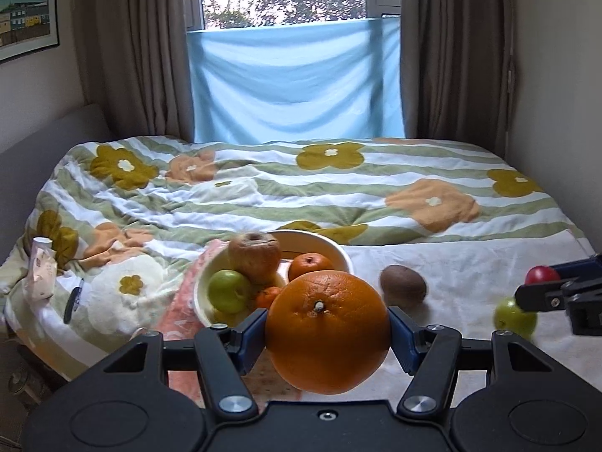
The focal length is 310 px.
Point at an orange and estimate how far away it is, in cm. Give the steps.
Location: (328, 323)
Opposite edges: (264, 332), (390, 332)
Span in pixels = 390 - 264 = 126 px
Actual span ≈ 5.3 cm
Depth = focal length × actual span / span in pixels = 310 × 5.3 / 126 = 13.0 cm
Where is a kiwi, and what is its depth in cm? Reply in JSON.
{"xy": [402, 285], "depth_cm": 35.8}
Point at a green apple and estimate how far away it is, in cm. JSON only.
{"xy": [510, 318], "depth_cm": 29.1}
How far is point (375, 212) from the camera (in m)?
0.887
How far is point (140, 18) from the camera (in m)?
1.002
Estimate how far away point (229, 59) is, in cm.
135.6
